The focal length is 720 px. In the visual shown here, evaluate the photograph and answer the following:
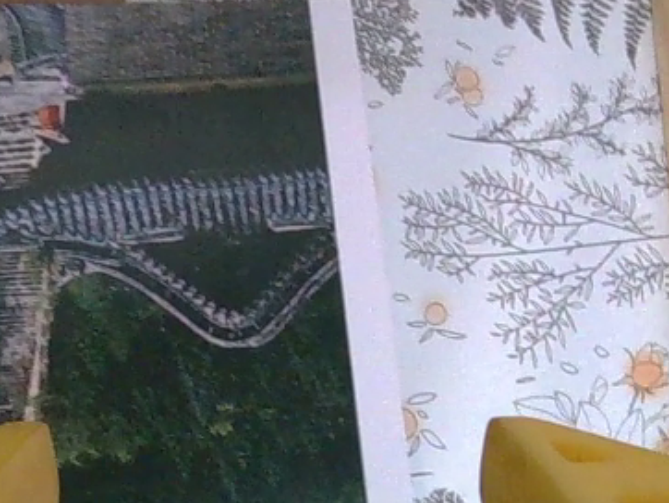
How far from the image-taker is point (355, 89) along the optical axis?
273 millimetres

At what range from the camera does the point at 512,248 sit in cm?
28.8

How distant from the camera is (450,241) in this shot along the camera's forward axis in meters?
0.280

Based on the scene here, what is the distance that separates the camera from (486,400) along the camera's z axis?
27.7 cm

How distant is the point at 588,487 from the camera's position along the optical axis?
7.6cm

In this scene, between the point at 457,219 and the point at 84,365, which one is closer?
the point at 84,365

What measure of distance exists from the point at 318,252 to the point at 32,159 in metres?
0.106

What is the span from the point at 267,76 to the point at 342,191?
2.02 inches

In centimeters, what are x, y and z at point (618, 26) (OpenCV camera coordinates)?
(12.1, -9.7, 31.4)

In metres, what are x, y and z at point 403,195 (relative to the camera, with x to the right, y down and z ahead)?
(0.026, -0.022, 0.277)

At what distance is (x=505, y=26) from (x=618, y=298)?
0.386 ft

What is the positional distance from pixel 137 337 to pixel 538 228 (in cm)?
15.9

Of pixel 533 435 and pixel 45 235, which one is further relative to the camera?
pixel 45 235

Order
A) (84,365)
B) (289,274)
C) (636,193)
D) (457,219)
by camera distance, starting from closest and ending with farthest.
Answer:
(84,365) < (289,274) < (457,219) < (636,193)

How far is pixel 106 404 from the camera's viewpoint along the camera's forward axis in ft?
0.774

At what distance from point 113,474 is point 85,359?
3.8 centimetres

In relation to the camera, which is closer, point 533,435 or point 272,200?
point 533,435

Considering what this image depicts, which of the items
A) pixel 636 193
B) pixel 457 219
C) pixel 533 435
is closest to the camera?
pixel 533 435

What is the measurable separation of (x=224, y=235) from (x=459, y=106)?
0.108 metres

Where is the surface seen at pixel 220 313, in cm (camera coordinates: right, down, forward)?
(-4.0, 2.1, 25.0)

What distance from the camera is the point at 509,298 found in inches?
11.21

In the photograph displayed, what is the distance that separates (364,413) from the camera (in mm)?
263

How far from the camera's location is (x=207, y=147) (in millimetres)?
255
